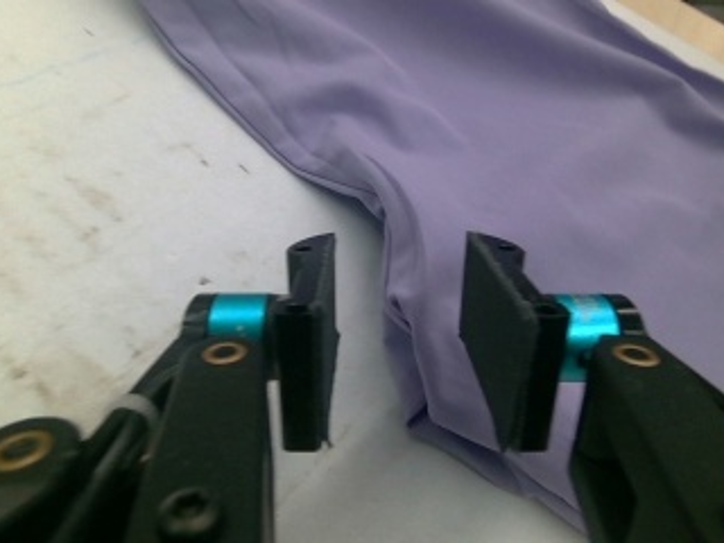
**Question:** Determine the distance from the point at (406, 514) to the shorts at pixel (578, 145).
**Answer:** Roughly 156 mm.

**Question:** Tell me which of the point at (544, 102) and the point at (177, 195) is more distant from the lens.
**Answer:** The point at (544, 102).

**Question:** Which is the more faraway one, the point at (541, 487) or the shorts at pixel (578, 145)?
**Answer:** The shorts at pixel (578, 145).

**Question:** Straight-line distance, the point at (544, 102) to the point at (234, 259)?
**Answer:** Roughly 150 mm.

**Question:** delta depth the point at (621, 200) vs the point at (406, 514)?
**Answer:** Roughly 70 mm.

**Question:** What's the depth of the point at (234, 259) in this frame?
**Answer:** Roughly 145 mm.

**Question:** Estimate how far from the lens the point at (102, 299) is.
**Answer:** Roughly 130 mm.

